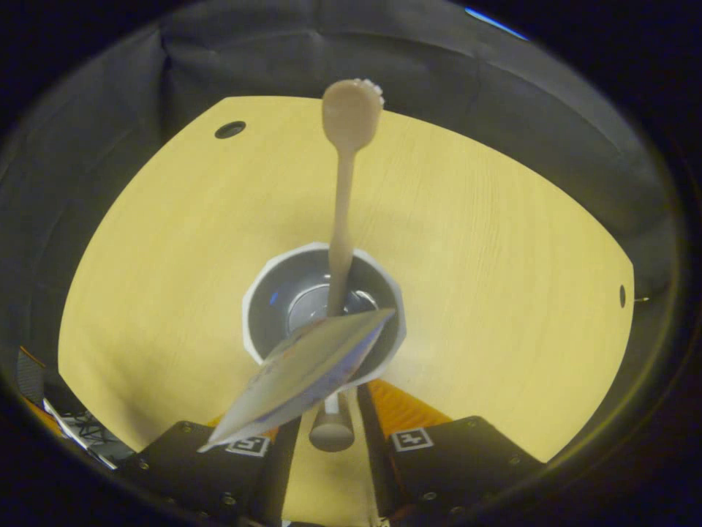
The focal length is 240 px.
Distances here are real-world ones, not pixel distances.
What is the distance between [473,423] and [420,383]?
5.40 inches

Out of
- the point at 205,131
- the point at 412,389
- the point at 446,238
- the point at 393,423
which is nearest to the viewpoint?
the point at 393,423

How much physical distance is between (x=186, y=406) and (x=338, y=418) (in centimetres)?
21.0

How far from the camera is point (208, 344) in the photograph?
190mm

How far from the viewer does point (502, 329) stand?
0.693ft

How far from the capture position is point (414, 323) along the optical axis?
0.688ft

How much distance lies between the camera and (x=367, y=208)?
250mm

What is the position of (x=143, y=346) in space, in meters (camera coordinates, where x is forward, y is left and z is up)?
(0.178, 0.239, -0.110)

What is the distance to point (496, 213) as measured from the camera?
0.860 feet

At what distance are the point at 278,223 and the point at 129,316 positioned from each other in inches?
9.33

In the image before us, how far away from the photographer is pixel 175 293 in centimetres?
20.4

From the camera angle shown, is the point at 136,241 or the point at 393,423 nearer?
the point at 393,423

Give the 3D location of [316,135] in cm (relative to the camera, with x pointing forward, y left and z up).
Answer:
(29.3, 4.4, 21.2)

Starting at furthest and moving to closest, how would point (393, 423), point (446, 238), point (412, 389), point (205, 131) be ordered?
point (205, 131) > point (446, 238) > point (412, 389) > point (393, 423)

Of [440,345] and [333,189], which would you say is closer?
[440,345]

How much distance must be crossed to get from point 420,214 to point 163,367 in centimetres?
35.1

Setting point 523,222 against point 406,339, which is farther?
point 523,222

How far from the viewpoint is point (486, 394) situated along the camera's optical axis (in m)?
0.184

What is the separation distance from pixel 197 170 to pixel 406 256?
309mm

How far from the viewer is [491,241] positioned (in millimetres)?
247

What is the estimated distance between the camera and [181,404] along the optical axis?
0.530ft

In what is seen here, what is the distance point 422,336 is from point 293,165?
0.266 m

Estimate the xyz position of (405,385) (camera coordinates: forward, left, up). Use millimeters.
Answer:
(189, -54, -127)
